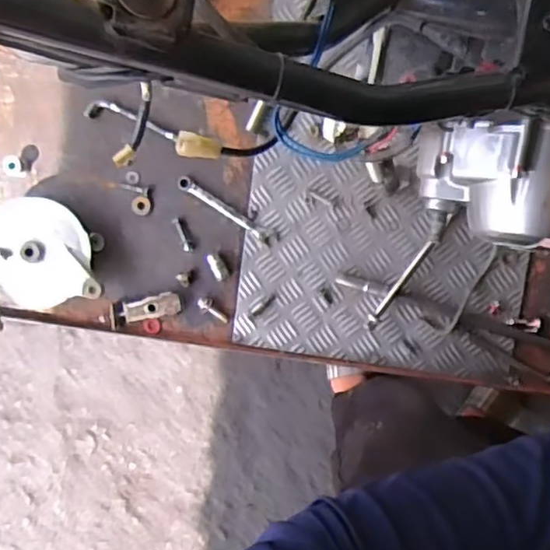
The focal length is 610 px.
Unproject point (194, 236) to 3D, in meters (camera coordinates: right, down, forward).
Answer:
(-0.114, -0.054, 0.892)

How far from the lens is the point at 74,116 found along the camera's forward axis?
2.883 feet

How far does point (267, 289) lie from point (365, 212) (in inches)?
6.96

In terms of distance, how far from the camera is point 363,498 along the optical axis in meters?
0.337

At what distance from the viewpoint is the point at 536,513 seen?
32.4 cm

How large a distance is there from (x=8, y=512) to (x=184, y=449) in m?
0.434

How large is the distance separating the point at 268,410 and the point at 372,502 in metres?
1.028

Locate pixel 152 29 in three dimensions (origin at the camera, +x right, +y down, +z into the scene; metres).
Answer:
(-0.050, -0.102, 0.264)

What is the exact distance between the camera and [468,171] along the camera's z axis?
0.540 meters

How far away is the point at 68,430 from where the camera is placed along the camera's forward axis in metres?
1.383

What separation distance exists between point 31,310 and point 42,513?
0.683 metres

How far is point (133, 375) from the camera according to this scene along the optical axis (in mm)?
1347

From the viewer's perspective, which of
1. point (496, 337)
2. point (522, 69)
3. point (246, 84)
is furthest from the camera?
point (496, 337)

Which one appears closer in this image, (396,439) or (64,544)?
(396,439)

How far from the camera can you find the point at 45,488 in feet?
4.493

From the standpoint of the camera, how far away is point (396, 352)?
86.5cm

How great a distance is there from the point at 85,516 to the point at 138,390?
30.9cm

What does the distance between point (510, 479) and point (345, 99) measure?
0.230m

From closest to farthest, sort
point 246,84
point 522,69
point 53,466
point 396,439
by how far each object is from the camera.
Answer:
point 246,84, point 522,69, point 396,439, point 53,466

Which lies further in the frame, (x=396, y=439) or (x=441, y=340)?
(x=441, y=340)

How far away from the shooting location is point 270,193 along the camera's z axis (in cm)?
88.0

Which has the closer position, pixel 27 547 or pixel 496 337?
pixel 496 337

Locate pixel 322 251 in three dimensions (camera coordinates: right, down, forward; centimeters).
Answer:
(6.8, -3.3, 87.3)
